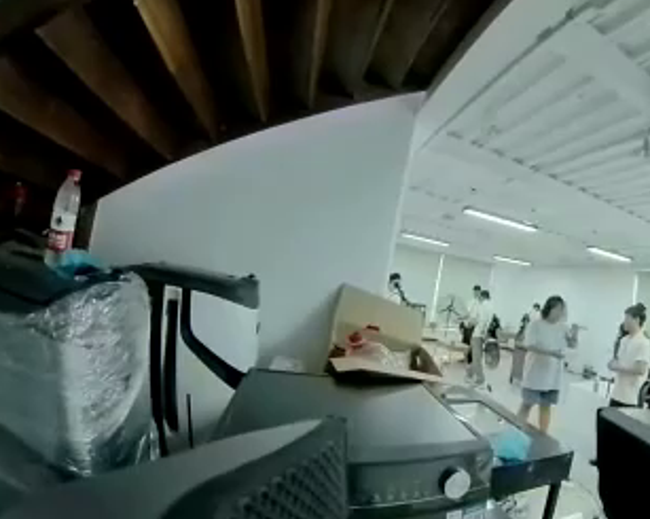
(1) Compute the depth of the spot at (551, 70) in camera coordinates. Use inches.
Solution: 54.3 in
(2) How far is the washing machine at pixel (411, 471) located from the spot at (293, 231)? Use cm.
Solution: 152.6 cm
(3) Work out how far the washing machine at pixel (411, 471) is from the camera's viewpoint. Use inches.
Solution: 21.7 in
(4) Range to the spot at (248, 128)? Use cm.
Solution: 182.8 cm
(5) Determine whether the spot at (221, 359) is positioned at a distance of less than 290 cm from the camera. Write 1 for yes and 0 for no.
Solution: 1
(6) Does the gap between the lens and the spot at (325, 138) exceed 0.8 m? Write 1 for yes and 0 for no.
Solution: 1
